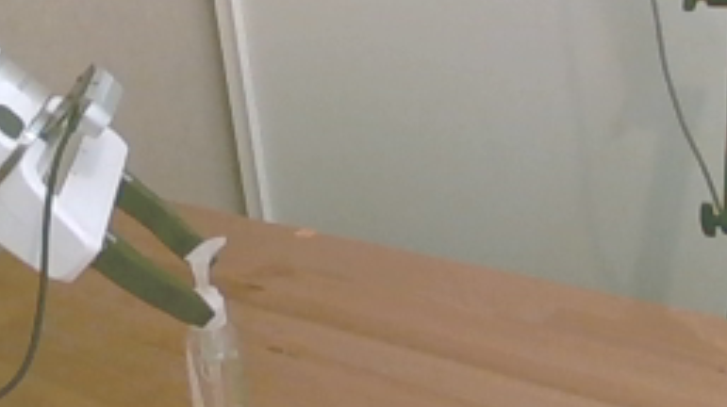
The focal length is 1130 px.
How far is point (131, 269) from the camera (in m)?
0.750
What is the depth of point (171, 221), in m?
0.847
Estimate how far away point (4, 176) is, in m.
0.700
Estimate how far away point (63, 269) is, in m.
0.705
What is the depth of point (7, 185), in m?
0.697
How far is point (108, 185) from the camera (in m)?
0.792
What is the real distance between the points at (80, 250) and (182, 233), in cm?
15.6
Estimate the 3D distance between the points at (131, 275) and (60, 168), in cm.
8.7
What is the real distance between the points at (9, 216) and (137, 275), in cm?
10.2
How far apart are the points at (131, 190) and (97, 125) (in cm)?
6.0
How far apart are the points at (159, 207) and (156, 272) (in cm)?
9.6
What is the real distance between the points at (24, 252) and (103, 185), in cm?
9.6
